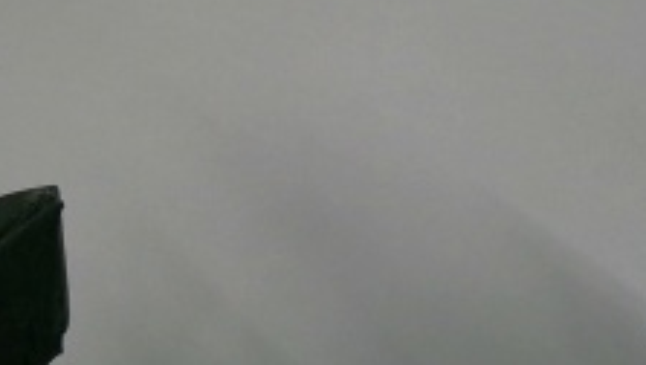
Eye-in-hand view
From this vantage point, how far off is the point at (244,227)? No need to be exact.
16 cm
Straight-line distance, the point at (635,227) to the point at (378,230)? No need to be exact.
6 cm
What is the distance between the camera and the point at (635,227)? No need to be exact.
16 cm
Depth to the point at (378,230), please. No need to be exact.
16 cm
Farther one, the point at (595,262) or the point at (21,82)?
The point at (21,82)
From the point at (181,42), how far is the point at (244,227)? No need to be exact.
7 cm
